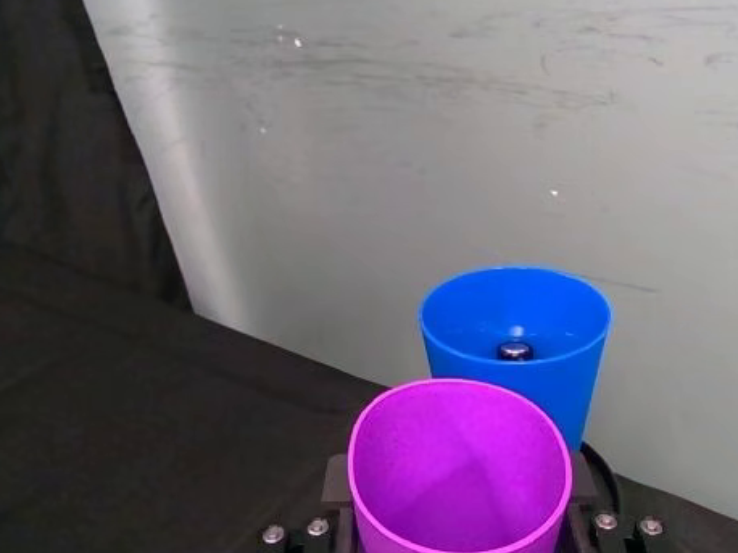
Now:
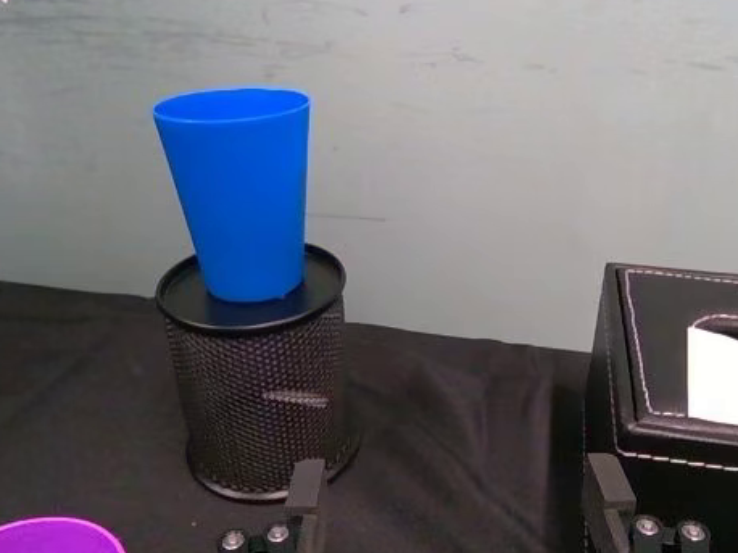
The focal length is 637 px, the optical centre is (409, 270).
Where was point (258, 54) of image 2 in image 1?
[532, 102]
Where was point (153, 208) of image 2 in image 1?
[411, 245]
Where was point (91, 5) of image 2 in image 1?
[371, 50]
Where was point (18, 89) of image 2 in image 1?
[303, 124]
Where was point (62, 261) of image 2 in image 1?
[326, 280]
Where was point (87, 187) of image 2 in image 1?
[354, 218]
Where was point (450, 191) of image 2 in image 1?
out of view
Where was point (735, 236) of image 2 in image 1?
out of view
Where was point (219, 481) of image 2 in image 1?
out of view
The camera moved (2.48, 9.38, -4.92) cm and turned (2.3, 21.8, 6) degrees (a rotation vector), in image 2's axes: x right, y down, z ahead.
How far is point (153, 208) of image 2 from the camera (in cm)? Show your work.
Same point in image 1: (411, 245)
Lens distortion: small
Corrected for the turn = (411, 245) rotated by (-2.3, -21.8, -6) degrees = (156, 283)
Parallax in y = 283 - 208 = 75 px
Pixels from centre = 283 - 270 = 13 px
Depth = (focal length · move down - pixels from centre · move ahead) / parallax = (637 · 9.38 - 13 · (-4.92)) / 75 = (5975.06 - (-63.96)) / 75 = 6039.02 / 75 = 80.5 cm
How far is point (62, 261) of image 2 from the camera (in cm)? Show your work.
Same point in image 1: (326, 280)
Lens distortion: small
Corrected for the turn = (326, 280) rotated by (-2.3, -21.8, -6) degrees = (56, 333)
Parallax in y = 333 - 261 = 72 px
Pixels from centre = 333 - 270 = 63 px
Depth = (focal length · move down - pixels from centre · move ahead) / parallax = (637 · 9.38 - 63 · (-4.92)) / 72 = (5975.06 - (-309.96)) / 72 = 6285.02 / 72 = 87.3 cm
